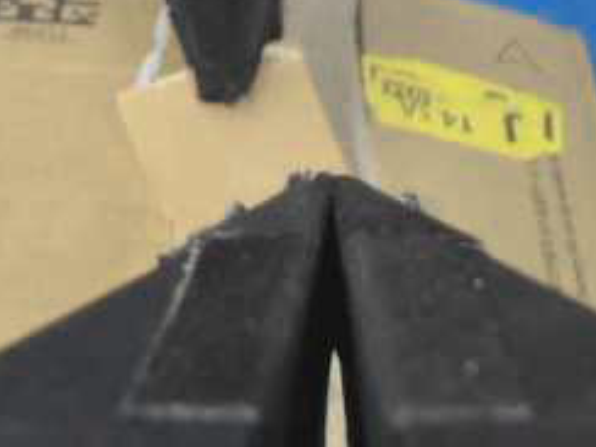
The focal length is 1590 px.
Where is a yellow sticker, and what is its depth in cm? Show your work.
Location: (443, 103)
Opposite edges: (364, 82), (562, 134)
Apparent size = √((562 - 364)² + (134 - 82)²) = 205 px
Physical size ≈ 6.1 cm
Depth = focal length · physical size / apparent size = 1590 · 6.1 / 205 = 47.3 cm
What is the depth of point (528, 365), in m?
0.101
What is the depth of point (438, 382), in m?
0.095
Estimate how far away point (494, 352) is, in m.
0.103
